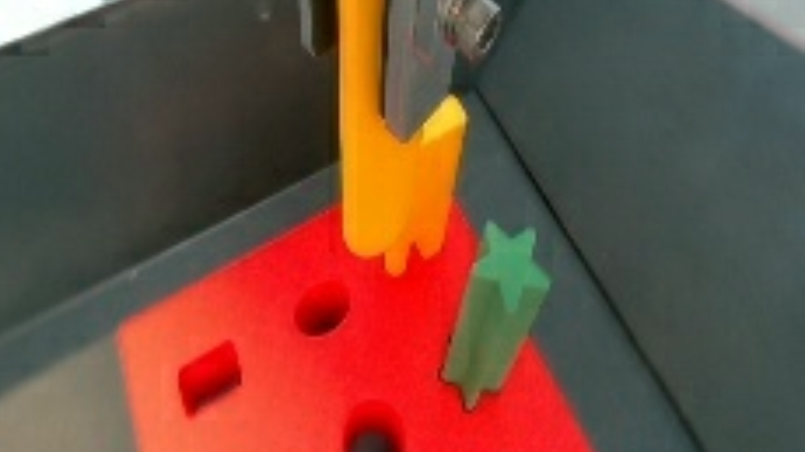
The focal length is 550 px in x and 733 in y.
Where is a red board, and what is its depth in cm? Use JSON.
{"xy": [257, 387], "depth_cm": 32.5}
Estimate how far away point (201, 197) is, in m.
0.416
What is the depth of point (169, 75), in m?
0.364
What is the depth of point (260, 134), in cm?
41.6
